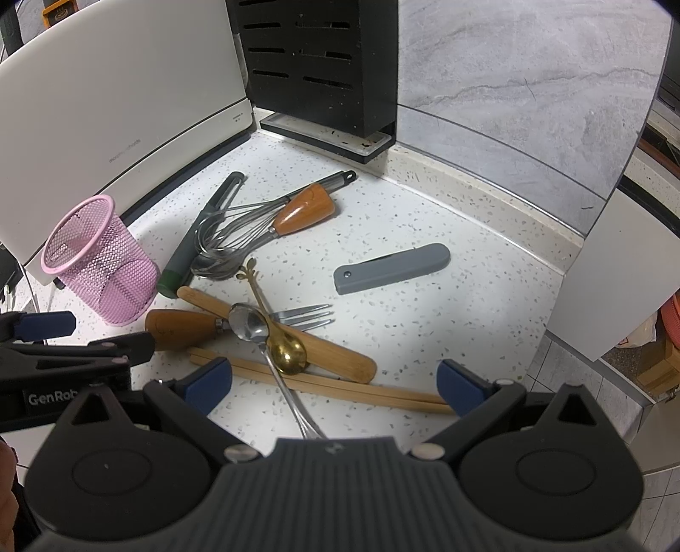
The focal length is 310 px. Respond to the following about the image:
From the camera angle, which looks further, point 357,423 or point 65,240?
point 65,240

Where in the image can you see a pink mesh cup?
[100,263]

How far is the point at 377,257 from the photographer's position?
0.908ft

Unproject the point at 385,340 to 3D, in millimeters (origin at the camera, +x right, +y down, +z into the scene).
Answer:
(38, 41, 231)

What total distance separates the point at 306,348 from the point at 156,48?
0.357m

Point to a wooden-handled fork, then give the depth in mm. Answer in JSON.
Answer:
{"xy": [204, 325], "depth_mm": 228}

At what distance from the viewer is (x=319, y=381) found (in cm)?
21.2

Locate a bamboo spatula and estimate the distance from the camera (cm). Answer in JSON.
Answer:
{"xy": [335, 352], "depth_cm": 22.2}

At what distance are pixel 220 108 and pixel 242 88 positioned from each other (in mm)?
44

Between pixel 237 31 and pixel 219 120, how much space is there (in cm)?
13.1

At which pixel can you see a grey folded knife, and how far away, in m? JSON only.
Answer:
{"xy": [391, 267], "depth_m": 0.254}

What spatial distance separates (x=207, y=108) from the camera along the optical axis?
1.125 feet

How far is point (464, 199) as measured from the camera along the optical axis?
28.4cm

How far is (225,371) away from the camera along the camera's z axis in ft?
0.401

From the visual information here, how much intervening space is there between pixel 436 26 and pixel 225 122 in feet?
0.996

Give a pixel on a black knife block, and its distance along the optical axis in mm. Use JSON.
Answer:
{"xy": [323, 63], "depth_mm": 226}

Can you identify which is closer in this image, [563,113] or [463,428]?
[463,428]

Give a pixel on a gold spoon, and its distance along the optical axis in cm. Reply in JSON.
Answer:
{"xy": [289, 350], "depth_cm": 21.9}

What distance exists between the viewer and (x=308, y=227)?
0.304 meters

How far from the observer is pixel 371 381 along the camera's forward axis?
8.42 inches

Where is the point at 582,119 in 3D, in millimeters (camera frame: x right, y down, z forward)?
(186, -125, 157)

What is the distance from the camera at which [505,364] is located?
0.210 metres

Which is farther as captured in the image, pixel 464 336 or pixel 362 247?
pixel 362 247
